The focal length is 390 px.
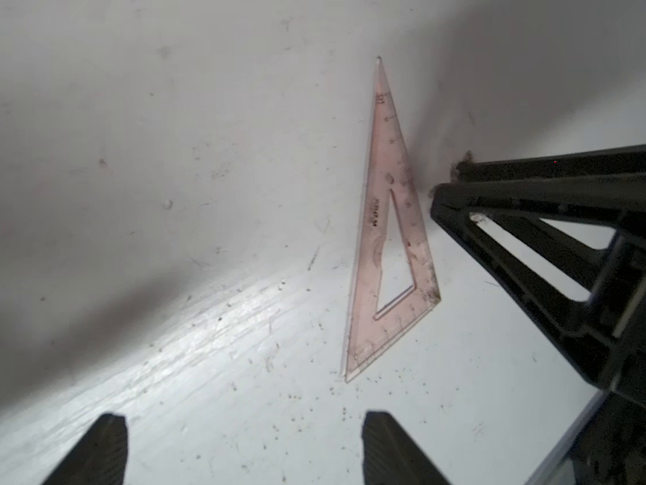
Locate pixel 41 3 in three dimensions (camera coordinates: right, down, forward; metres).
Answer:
(-0.081, -0.065, 0.094)

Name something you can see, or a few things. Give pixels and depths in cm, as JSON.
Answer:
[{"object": "triangle", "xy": [388, 170], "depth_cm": 18.8}]

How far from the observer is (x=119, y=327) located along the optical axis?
0.12m

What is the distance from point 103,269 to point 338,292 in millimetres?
99

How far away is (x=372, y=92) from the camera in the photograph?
0.18 meters

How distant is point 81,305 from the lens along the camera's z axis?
0.11m

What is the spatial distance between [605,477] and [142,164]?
38.7 cm

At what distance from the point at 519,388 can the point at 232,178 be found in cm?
23.3

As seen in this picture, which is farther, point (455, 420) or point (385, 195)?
point (455, 420)

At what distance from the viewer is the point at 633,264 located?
13.7 cm

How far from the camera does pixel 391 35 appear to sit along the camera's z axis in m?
0.18

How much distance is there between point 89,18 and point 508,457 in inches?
12.40

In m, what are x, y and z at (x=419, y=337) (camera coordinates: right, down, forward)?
(0.046, 0.044, 0.215)

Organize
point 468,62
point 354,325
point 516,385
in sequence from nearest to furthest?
point 354,325
point 468,62
point 516,385

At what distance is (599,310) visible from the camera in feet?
0.48

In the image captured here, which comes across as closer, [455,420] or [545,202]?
[545,202]

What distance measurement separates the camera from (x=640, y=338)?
135mm

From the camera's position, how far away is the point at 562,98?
10.90 inches
